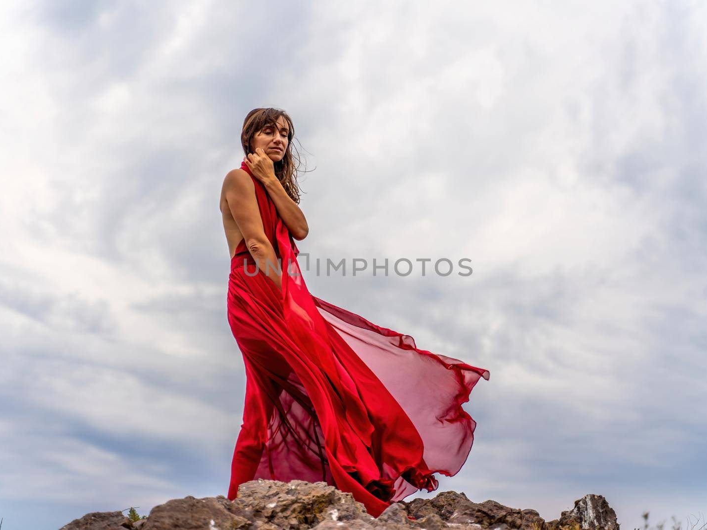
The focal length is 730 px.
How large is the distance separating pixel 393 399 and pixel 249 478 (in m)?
1.27

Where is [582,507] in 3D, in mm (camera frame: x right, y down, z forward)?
(1742, 1848, 5536)

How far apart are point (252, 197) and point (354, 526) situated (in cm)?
282

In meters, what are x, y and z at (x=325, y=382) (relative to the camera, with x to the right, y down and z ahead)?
(-0.21, 0.87, 5.41)

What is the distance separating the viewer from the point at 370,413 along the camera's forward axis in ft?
18.5

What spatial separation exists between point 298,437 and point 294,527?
5.86 ft

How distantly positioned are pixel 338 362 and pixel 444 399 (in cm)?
117

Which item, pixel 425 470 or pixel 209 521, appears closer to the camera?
pixel 209 521

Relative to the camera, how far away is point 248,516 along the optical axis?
4.11 metres

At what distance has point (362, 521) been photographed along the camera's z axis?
13.1 feet

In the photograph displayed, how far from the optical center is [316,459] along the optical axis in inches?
233

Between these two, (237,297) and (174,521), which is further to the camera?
(237,297)

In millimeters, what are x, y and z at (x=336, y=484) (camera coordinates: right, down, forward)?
(-120, 1519, 5040)

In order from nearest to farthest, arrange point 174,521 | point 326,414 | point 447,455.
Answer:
point 174,521, point 326,414, point 447,455

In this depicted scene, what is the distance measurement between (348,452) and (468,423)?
5.00ft

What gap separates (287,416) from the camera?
593cm

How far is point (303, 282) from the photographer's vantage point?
19.4 ft

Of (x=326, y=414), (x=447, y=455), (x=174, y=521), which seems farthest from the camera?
(x=447, y=455)

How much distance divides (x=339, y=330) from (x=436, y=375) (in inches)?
37.3

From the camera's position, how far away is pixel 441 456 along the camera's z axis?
6.13m

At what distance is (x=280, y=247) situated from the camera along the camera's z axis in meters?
5.80

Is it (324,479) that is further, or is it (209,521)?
(324,479)

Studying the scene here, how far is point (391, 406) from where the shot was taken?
5780mm
